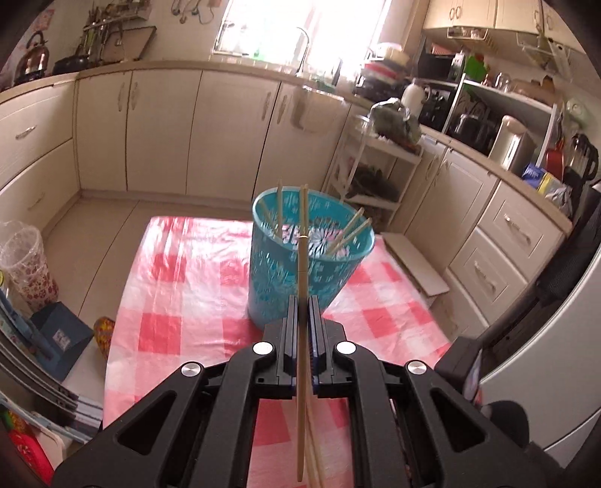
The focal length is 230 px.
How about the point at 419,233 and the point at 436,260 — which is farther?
the point at 419,233

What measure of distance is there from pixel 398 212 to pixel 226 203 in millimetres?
960

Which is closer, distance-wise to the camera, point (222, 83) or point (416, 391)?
point (416, 391)

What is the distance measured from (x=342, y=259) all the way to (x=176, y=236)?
12.15 inches

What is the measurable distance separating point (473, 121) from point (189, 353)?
145.0 cm

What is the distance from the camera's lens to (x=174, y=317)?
0.259m

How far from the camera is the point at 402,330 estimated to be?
1.144 ft

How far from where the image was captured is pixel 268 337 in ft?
0.290

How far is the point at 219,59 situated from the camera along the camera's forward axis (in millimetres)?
1105

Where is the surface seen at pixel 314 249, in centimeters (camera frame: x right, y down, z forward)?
(2.1, 0.8, 31.2)

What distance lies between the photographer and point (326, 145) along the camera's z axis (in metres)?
1.125

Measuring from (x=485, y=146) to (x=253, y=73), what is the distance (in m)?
1.221

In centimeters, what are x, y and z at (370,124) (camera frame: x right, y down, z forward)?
(31.5, -53.1, 89.0)

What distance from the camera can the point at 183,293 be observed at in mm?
292

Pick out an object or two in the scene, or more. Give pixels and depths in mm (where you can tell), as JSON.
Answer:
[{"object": "basket", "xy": [271, 285], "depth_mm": 227}, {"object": "held chopstick", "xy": [301, 262]}]

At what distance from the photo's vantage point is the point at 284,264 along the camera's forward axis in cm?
20.3

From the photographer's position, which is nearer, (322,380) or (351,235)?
(322,380)

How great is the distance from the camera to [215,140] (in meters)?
0.996
